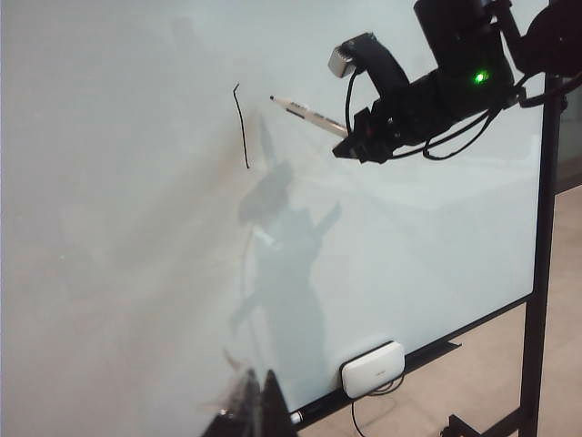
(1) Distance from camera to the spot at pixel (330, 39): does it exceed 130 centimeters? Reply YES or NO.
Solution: NO.
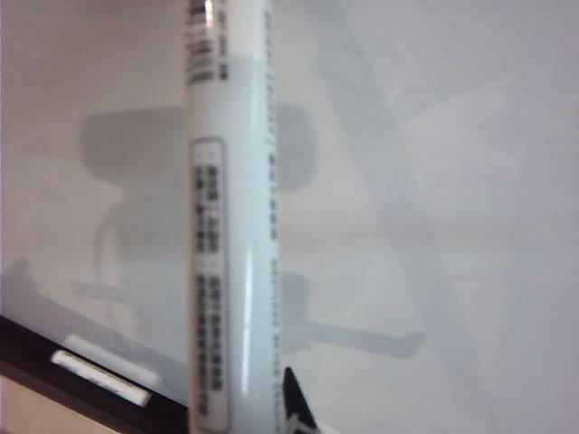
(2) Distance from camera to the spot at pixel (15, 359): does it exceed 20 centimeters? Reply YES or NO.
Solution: YES.
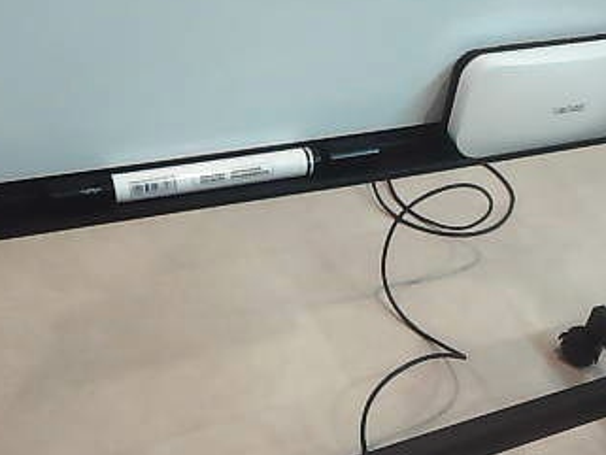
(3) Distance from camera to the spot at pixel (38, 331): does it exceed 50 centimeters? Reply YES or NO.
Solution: YES.
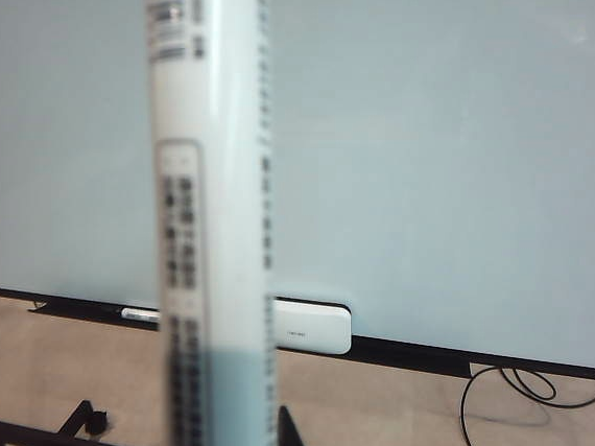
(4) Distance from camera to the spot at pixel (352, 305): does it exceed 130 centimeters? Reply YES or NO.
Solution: NO.
